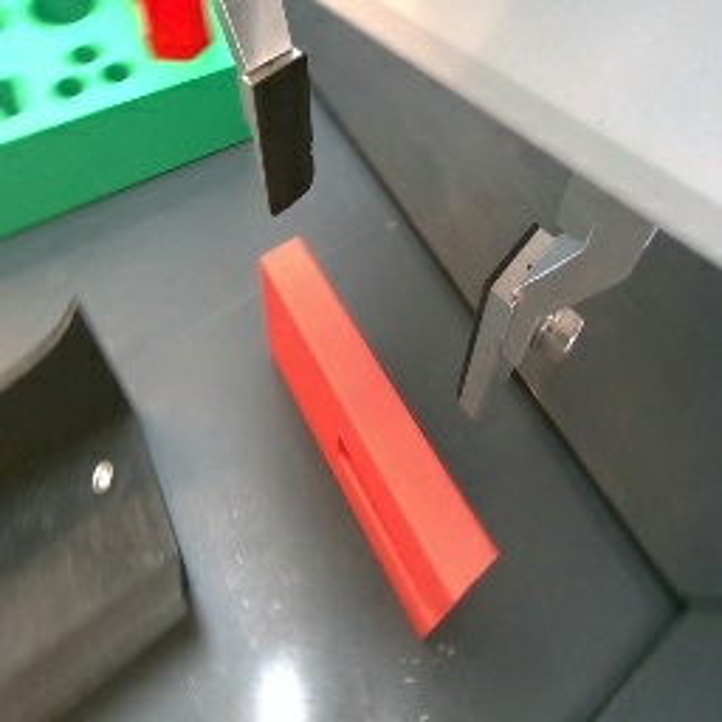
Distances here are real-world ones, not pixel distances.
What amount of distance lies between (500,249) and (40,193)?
31.2 centimetres

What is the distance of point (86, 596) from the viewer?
204 millimetres

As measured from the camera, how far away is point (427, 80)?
319 mm

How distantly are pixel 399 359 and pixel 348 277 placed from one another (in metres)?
0.060

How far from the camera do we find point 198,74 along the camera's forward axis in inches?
12.40

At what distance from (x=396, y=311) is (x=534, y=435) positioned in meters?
0.104

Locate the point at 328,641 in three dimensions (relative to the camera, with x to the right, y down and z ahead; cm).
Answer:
(-1.1, 10.0, 20.9)

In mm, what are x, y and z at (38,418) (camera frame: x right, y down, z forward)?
(-152, 21, 210)

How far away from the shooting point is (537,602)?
0.726 ft

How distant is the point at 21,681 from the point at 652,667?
0.903 feet

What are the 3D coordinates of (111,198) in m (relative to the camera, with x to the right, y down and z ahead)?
(-0.180, -0.091, 0.327)

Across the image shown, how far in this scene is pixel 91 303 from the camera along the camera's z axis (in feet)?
0.936

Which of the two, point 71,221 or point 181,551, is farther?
point 71,221

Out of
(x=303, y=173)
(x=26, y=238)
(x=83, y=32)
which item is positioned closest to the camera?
(x=303, y=173)

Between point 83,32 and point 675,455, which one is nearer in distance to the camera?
point 675,455

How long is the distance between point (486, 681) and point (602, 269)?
17.2cm

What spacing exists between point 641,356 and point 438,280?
12.8 cm

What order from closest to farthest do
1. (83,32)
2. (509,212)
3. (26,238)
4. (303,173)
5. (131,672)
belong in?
(303,173), (131,672), (509,212), (26,238), (83,32)

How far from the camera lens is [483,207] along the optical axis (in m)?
0.288

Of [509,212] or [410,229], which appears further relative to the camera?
[410,229]

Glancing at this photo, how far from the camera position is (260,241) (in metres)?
0.316

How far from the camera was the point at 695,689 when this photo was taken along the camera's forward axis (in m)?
0.186

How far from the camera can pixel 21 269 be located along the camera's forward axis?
0.964ft
